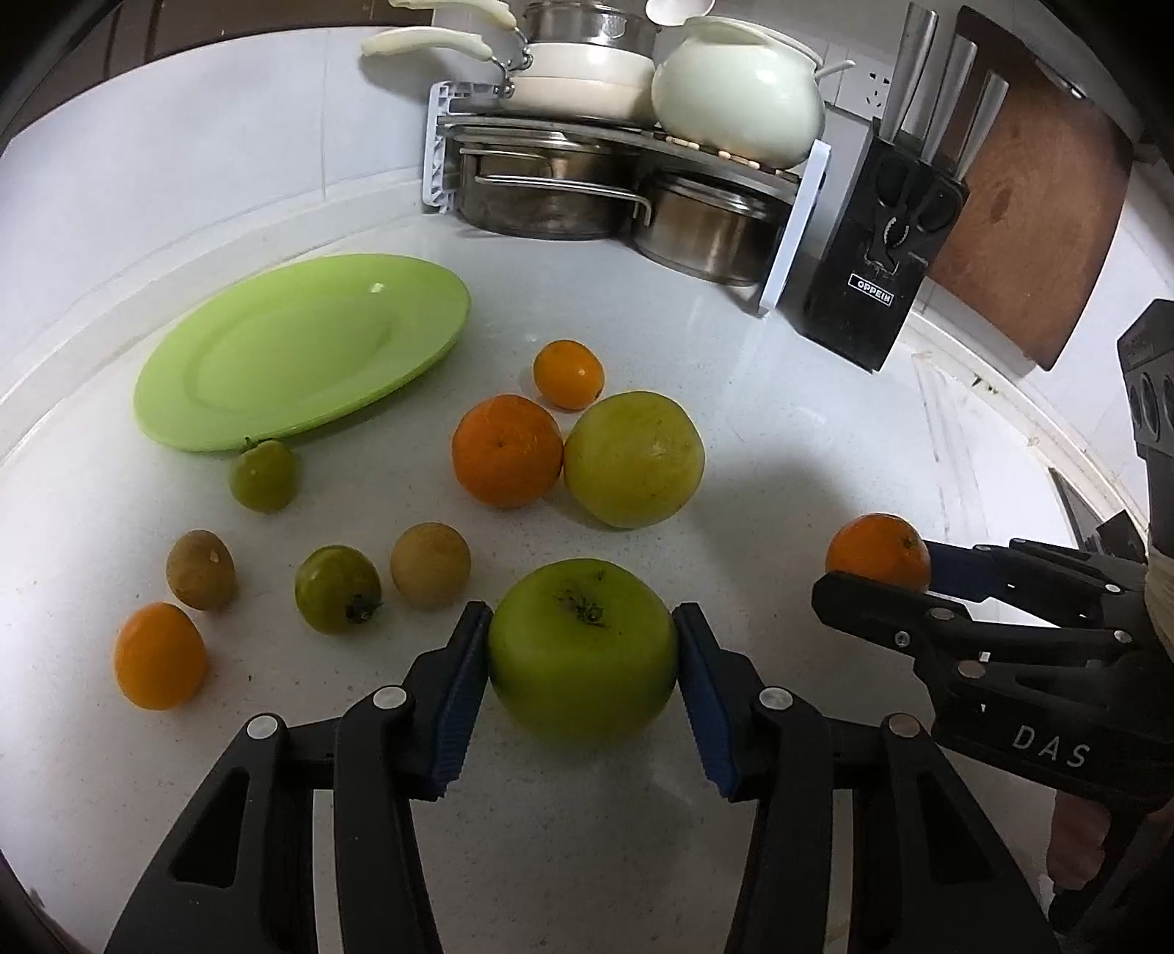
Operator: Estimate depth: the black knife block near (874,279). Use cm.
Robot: about 28.9 cm
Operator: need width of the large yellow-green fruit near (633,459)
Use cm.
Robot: about 5.0 cm
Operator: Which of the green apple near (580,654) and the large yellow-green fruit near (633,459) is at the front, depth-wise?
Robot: the green apple
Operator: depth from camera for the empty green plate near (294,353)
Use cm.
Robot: about 21.8 cm
